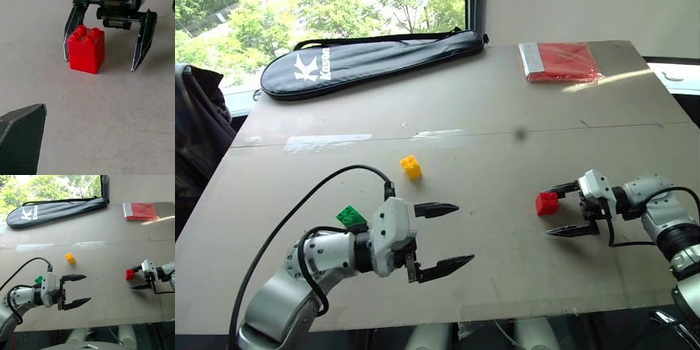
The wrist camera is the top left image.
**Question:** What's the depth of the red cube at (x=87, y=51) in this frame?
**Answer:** Looks like 0.272 meters.

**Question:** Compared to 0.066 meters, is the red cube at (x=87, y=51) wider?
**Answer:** no

